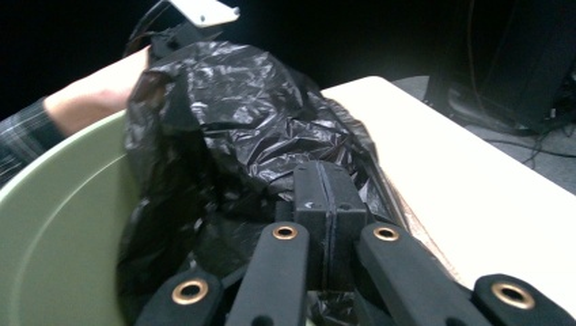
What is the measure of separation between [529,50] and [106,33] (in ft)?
5.409

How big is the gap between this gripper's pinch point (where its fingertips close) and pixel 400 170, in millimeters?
344

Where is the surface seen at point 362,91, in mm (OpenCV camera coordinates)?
(150, -144, 596)

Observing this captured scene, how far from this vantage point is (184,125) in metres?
0.169

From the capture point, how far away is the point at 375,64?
4.729 ft

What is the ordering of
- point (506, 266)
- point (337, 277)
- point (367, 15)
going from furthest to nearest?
1. point (367, 15)
2. point (506, 266)
3. point (337, 277)

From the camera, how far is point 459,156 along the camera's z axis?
42.9cm

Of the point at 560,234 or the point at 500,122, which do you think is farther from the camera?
the point at 500,122

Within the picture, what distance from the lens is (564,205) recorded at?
1.148 feet

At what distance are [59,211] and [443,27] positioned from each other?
157.8 cm

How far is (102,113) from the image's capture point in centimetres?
31.3

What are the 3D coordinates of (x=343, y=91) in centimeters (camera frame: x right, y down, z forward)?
(11.3, -14.6, 60.4)

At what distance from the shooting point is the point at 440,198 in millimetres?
375

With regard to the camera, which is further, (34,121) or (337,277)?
(34,121)

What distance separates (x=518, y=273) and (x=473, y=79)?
1.453 metres

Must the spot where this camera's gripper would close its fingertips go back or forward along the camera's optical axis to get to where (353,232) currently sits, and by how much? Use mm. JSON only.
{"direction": "back", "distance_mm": 34}

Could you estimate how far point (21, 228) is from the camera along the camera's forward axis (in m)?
0.176

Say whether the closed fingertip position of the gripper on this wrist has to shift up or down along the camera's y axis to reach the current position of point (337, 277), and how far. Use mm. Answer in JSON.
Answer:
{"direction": "down", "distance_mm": 25}

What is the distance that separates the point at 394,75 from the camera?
1.524m

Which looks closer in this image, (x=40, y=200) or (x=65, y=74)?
(x=40, y=200)

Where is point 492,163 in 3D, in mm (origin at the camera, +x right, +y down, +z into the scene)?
(289, 1, 413)

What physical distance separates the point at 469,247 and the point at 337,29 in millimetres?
1160

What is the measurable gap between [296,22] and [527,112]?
115.4 cm

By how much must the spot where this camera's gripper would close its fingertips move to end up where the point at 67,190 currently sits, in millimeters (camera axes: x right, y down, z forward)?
(-165, 13, 96)

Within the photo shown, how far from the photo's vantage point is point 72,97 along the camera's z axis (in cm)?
30.7

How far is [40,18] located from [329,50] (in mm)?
1035

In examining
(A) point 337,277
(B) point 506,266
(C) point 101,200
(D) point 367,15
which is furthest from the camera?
(D) point 367,15
